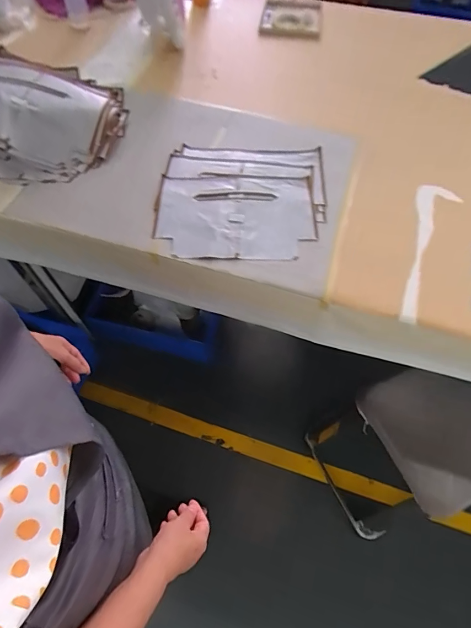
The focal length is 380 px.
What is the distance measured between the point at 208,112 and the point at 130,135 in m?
0.23

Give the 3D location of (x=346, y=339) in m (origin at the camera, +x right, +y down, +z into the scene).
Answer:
(0.228, 0.052, 0.785)

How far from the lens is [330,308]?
0.73 m

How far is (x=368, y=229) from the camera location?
2.710 ft

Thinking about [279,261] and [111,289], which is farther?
[111,289]

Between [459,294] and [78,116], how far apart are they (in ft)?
2.99

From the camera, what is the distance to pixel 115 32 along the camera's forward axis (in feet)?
3.56

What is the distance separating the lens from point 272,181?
857mm

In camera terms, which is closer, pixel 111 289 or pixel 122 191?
pixel 122 191

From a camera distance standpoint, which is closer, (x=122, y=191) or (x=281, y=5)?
(x=122, y=191)

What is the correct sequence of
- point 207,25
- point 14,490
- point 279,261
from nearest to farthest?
point 14,490, point 279,261, point 207,25

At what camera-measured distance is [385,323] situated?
0.72 meters

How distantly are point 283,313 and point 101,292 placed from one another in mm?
829

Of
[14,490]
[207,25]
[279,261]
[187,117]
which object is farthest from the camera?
[207,25]

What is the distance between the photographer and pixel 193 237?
788 mm

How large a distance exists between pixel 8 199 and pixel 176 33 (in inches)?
25.48

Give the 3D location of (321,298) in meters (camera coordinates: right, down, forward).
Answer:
(0.165, -0.030, 0.725)

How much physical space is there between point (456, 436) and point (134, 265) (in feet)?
2.54

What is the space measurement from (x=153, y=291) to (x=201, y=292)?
0.13 meters

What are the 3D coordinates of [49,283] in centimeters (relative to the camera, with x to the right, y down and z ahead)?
(-54.3, -8.9, 110.9)

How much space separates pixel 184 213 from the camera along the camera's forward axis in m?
0.81

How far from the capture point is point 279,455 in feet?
4.14

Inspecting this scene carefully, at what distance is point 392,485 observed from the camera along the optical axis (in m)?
1.20
